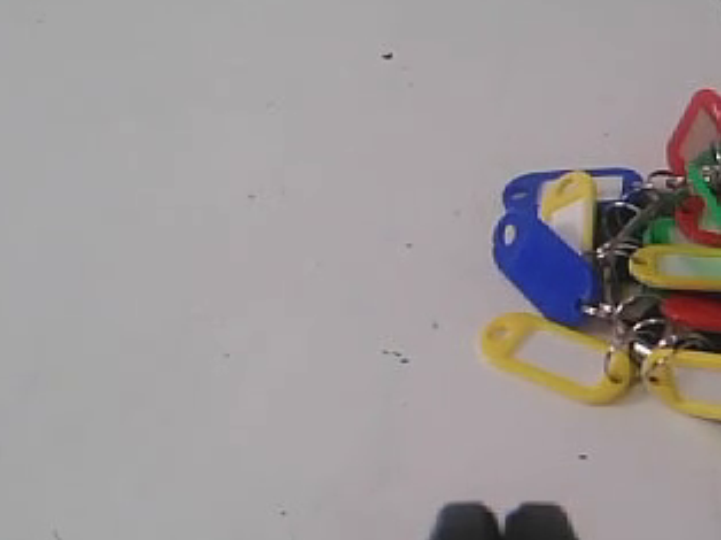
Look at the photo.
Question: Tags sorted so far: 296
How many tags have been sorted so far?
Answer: So far, 296 tags have been sorted.

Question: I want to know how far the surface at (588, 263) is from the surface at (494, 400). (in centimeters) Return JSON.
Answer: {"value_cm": 5.0}

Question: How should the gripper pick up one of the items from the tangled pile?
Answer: Grip one edge and lift slowly.

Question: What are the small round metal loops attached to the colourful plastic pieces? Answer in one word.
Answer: Rings

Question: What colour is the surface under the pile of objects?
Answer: The surface is a pale greyish white.

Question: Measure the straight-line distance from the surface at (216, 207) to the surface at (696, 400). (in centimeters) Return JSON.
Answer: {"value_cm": 17.9}

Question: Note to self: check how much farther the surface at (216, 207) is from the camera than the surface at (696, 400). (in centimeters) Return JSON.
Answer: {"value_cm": 10.3}

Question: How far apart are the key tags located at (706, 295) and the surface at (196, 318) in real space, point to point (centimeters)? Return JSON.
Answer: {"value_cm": 15.2}

